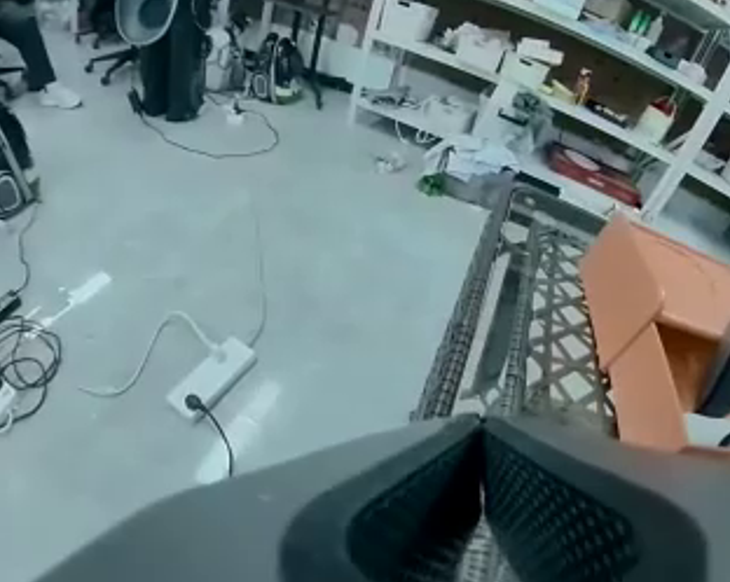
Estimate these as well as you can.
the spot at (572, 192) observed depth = 174.4 centimetres
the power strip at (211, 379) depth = 89.5 centimetres
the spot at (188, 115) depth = 181.3 centimetres
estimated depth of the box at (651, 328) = 20.0 centimetres
